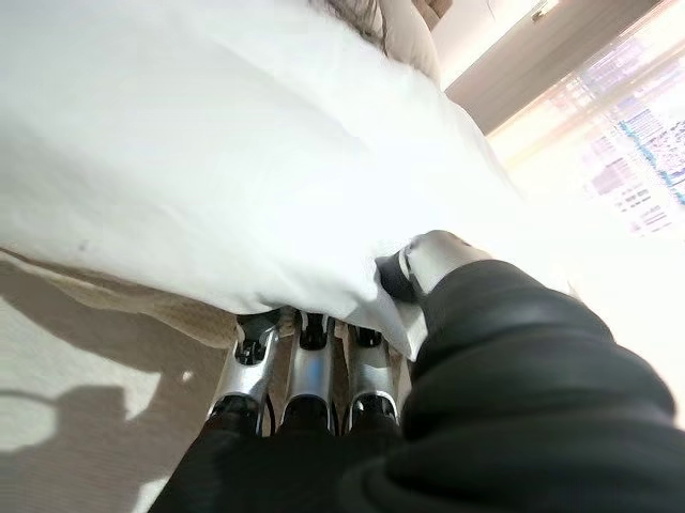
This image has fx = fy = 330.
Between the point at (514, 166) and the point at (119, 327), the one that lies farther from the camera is the point at (514, 166).
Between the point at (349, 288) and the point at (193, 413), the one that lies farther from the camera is the point at (193, 413).
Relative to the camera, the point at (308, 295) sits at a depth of 95 mm.
